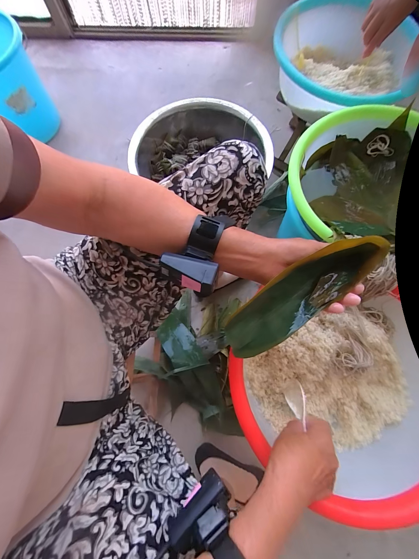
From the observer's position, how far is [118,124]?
119.8 cm

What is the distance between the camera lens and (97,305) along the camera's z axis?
12.71 inches

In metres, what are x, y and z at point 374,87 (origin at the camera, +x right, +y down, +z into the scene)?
(0.446, -0.520, 0.612)

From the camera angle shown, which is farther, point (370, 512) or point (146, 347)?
point (146, 347)

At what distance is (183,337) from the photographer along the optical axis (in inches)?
27.38

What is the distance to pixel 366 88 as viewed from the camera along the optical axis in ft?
2.007

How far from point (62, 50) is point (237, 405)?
63.73 inches

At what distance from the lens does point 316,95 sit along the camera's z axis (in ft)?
1.888

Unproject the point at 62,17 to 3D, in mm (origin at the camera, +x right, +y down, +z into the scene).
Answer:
(-675, -1201, 1036)

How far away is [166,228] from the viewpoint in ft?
0.868

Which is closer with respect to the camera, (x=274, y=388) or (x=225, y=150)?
(x=225, y=150)

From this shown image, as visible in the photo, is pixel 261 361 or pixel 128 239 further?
pixel 261 361

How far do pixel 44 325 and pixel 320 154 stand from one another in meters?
0.667

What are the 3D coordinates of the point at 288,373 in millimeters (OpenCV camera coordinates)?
(142, 168, 405)

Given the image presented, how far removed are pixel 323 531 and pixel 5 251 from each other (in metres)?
0.931

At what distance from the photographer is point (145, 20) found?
1058 mm

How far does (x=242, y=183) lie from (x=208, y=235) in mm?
105

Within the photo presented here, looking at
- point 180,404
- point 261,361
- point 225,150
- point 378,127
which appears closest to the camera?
point 225,150

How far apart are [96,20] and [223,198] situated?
148.1cm

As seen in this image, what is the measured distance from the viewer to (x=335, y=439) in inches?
16.61

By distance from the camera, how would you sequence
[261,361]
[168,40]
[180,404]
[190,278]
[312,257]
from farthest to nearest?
[168,40]
[180,404]
[261,361]
[312,257]
[190,278]

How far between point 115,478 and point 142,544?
0.226ft

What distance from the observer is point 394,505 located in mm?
301
